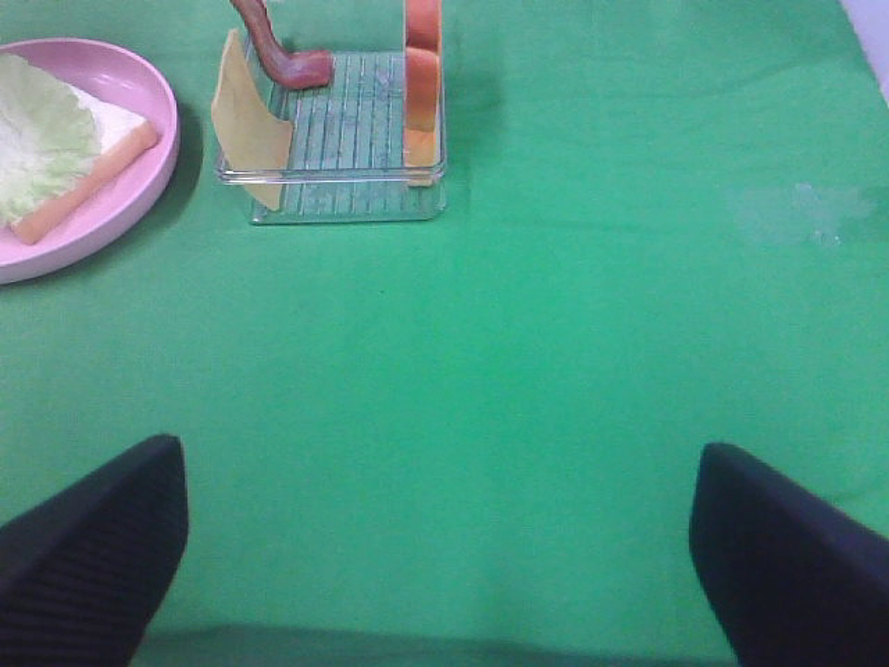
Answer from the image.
Q: On which side, left or right, of the fingers is the green cloth at (556, 349)?
A: right
Q: Relative to the hand, does the bacon strip at (285, 59) fall on the left or right?
A: left
Q: After a 40 cm push forward along its pointing axis, is the end effector still shy of the green cloth at (556, 349)? True or false?
A: false
